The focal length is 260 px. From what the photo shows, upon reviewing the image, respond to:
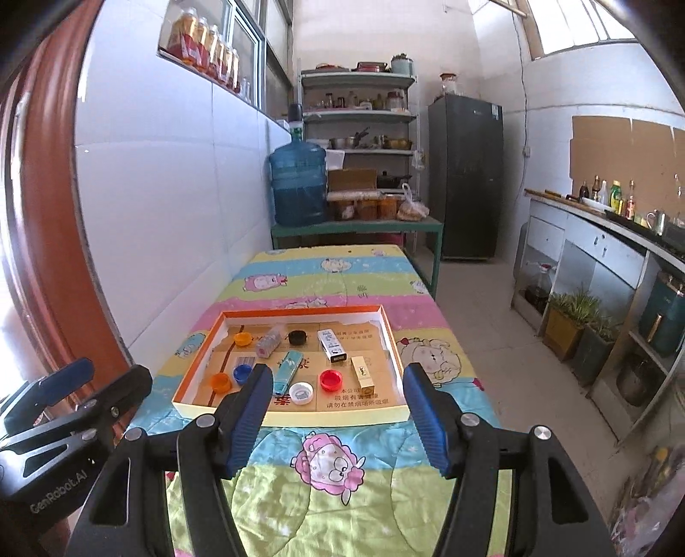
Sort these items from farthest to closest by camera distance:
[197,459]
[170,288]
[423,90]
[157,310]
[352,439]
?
1. [423,90]
2. [170,288]
3. [157,310]
4. [352,439]
5. [197,459]

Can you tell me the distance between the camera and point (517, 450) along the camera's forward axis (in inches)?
2.38

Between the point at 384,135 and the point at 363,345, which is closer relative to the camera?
the point at 363,345

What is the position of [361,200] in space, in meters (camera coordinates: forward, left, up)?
(1.186, -0.096, 0.471)

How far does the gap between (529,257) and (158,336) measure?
5.713 feet

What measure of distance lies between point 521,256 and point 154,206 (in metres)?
1.929

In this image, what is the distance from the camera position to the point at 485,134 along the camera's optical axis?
5.243 ft

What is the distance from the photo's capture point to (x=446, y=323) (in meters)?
0.470

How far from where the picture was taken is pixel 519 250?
1.529 m

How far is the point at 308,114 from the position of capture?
1801 millimetres

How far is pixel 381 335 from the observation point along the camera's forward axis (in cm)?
44.0

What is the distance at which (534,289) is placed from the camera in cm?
128.8

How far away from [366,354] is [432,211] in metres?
2.147

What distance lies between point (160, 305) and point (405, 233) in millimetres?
2177

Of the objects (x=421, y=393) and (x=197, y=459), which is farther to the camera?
(x=421, y=393)

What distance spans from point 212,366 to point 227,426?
346 mm

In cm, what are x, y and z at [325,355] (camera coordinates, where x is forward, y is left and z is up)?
(39.5, 2.4, -8.6)

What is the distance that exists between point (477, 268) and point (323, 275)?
6.085 feet

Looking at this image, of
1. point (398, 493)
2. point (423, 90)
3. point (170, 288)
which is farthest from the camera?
point (423, 90)

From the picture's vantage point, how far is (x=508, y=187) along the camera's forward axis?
190.4cm

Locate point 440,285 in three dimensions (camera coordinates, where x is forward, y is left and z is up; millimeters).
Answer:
(1778, -708, 101)

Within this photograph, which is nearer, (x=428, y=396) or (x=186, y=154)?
(x=428, y=396)

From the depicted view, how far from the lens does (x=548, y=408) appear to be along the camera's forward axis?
2.490ft
